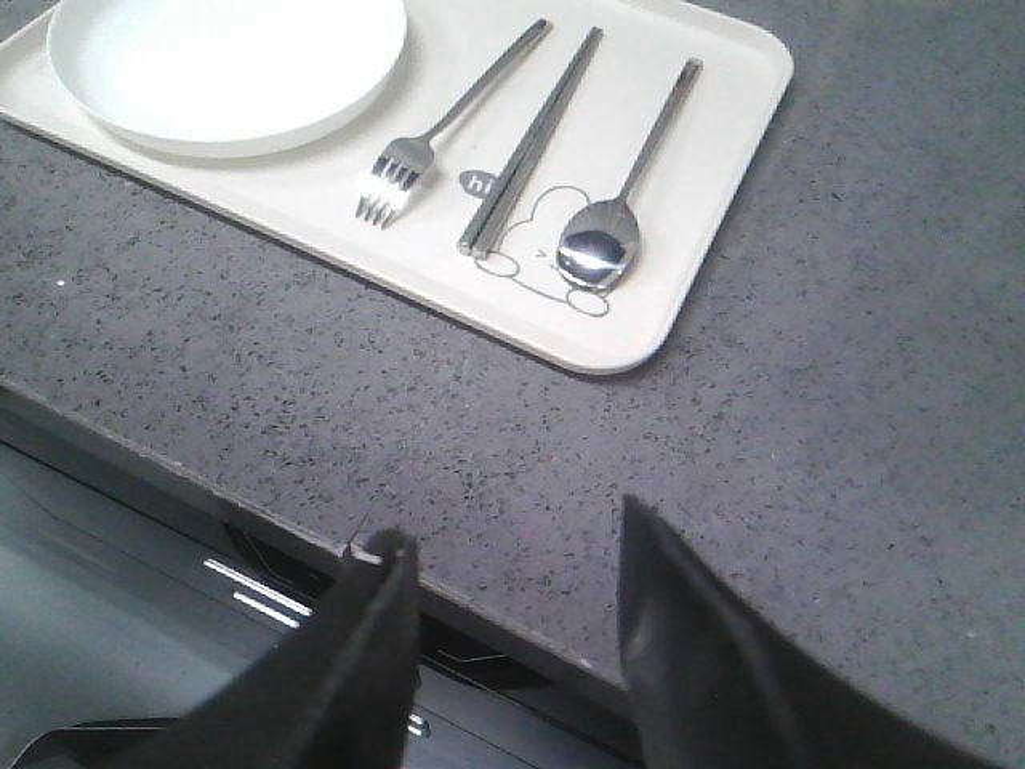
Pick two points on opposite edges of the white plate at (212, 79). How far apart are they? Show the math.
Actual span ≈ 16.6 cm
Edges: (58, 78), (386, 78)
Apparent span = 386 − 58 = 328 px
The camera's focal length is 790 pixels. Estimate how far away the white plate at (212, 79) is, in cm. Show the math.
Distance from the camera = focal length × actual span / apparent span = 790 × 16.6 / 328 = 40.0 cm
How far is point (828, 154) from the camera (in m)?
0.426
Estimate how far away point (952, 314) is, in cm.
37.0
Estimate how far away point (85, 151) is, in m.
0.387
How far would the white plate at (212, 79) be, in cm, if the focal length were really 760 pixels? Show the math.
Distance from the camera = focal length × actual span / apparent span = 760 × 16.6 / 328 = 38.5 cm
